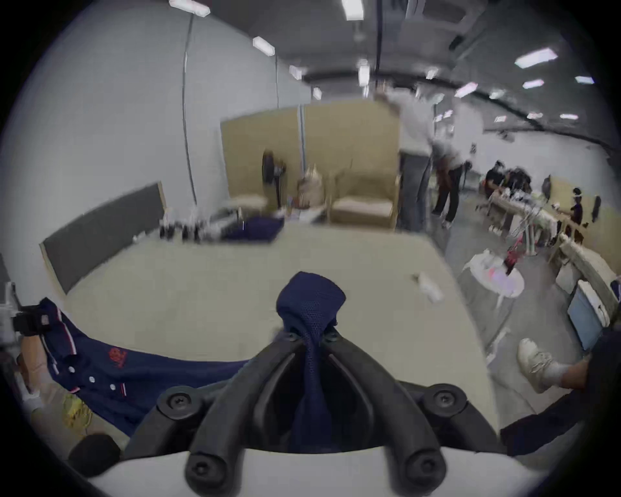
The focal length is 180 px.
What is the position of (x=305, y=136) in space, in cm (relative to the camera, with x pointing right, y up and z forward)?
(-5.0, 115.7, 167.4)

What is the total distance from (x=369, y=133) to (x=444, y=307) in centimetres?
163.3

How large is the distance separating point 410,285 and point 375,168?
143.5 cm

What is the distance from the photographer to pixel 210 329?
1.320 ft

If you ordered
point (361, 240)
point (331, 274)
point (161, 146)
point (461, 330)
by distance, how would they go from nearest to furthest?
1. point (461, 330)
2. point (331, 274)
3. point (361, 240)
4. point (161, 146)

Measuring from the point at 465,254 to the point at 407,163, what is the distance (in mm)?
1161

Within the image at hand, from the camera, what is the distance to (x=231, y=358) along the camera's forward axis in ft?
1.100

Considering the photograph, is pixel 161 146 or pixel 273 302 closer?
pixel 273 302

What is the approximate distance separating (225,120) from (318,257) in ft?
7.003

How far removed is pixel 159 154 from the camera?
1153 mm

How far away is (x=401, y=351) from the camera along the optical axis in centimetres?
33.4

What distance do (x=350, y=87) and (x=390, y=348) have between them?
696.3cm

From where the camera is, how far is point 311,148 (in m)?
1.719

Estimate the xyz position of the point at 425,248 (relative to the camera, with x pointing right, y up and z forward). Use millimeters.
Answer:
(519, 0, 730)

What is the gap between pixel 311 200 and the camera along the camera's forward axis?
1.766 meters

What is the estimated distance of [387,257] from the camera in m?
0.681

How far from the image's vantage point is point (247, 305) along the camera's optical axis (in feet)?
1.590

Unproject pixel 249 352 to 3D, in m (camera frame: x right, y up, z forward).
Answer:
(-0.135, -0.230, 0.352)

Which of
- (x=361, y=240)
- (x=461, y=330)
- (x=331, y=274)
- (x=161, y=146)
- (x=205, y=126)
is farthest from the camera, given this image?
(x=205, y=126)

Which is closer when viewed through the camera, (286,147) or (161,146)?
(161,146)

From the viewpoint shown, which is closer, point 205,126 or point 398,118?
point 398,118

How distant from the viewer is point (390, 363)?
314mm

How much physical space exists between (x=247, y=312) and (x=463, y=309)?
24.70 inches
